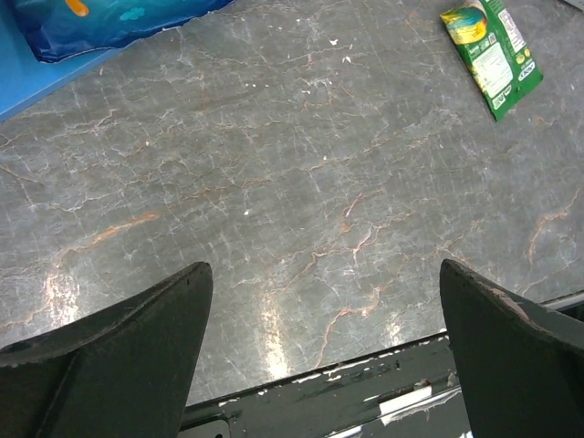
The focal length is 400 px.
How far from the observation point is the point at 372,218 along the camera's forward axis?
0.433 meters

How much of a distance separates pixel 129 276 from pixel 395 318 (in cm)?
26.9

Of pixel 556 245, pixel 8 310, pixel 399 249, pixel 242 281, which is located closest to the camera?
pixel 8 310

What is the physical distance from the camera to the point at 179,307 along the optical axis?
118 mm

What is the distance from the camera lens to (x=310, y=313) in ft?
1.283

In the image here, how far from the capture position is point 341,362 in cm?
39.5

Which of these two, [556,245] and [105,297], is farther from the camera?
[556,245]

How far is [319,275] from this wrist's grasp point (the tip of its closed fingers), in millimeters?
256

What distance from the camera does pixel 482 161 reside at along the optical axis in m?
0.509

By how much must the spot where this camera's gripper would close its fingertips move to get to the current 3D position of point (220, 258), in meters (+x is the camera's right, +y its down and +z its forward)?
(-0.077, 0.017, 0.220)

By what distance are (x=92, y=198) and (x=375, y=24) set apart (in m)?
0.372

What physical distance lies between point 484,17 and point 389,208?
30.7 cm

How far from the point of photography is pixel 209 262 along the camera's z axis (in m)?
0.365

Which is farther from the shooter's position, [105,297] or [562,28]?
[562,28]

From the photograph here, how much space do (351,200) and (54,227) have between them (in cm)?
27.2

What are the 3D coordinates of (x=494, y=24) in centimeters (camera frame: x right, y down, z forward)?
(27.7, -26.8, 51.5)

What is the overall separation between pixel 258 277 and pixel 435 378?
0.773 feet

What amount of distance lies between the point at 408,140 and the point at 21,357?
1.491 ft

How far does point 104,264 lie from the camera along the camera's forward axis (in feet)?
1.099

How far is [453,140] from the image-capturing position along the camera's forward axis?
495 mm

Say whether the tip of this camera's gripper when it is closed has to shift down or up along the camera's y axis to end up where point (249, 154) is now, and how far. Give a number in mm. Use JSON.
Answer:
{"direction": "up", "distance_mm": 82}

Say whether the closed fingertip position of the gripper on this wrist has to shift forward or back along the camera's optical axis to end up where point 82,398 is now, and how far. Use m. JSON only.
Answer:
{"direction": "back", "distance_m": 0.075}

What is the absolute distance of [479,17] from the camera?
50.5 centimetres

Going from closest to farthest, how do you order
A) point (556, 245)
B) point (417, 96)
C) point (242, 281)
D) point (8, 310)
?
point (8, 310) → point (242, 281) → point (417, 96) → point (556, 245)

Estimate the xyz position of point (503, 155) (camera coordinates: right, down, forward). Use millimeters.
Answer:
(296, -89, 525)

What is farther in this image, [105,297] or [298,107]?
[298,107]

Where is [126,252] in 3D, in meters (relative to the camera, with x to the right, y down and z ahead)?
(-0.137, 0.028, 0.342)
